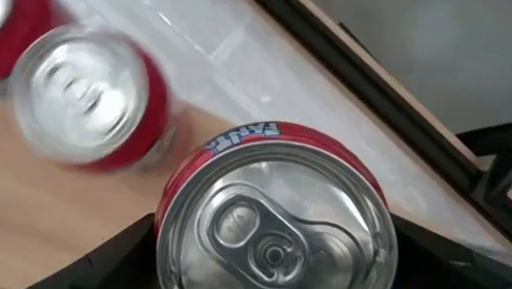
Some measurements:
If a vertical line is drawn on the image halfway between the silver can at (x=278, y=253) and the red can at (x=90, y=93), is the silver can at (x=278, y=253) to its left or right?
right
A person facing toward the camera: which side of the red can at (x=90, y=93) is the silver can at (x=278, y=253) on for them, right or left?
left
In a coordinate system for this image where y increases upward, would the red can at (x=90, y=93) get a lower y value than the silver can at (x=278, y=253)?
no
